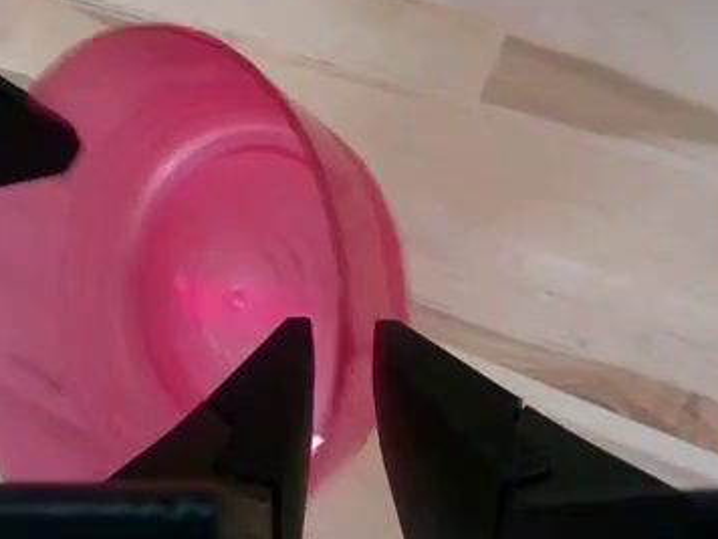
Q1. How far does pixel (378,160) lie from the point of view of this shot (cm)?
A1. 27.5

Q2. How far does the camera sit from pixel (287,439) (cm)?
A2. 6.7

Q3. What's the camera's distance to pixel (384,350) (cm)?
A3. 9.7

Q4. the depth at pixel (420,15) (cm)?
A4. 29.2

Q5. What distance separates pixel (470,321) from the camera (cm)?
A5. 25.0

